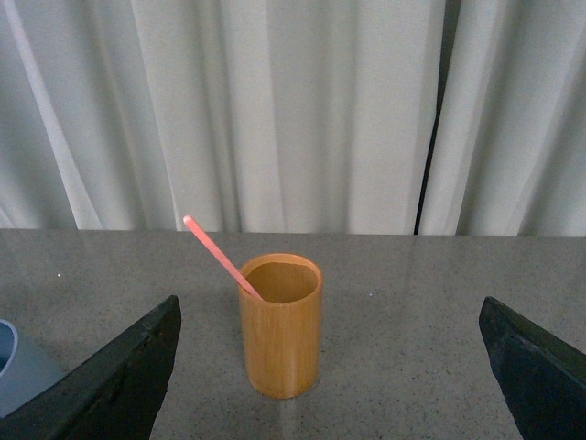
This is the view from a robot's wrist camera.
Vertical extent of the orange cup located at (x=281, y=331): 0.129 metres
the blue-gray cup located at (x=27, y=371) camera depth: 0.305 metres
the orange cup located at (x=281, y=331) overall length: 0.147 metres
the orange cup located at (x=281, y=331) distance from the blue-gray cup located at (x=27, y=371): 0.217 metres
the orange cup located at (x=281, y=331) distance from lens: 0.322 metres
